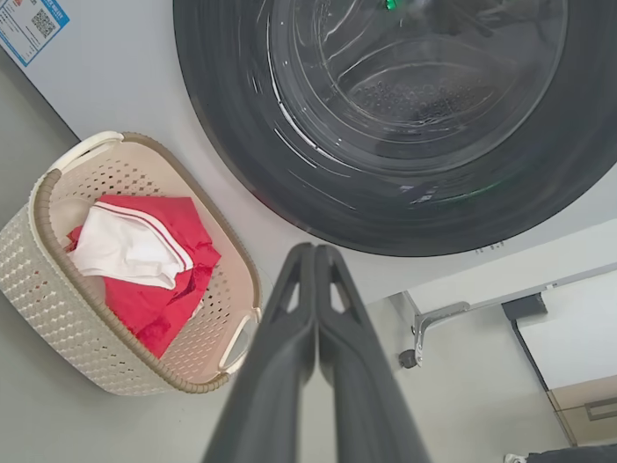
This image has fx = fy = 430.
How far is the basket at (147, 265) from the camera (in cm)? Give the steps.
True span ≈ 24.3 cm
Endpoints: (55, 348), (213, 206)
Span in pixels = √((213 − 55)² + (348 − 206)²) = 212 px
Depth = focal length × true span / span in pixels = 430 × 24.3 / 212 = 49.3 cm
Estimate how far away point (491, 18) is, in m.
0.429
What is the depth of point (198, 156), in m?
0.563
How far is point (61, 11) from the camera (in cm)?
48.6
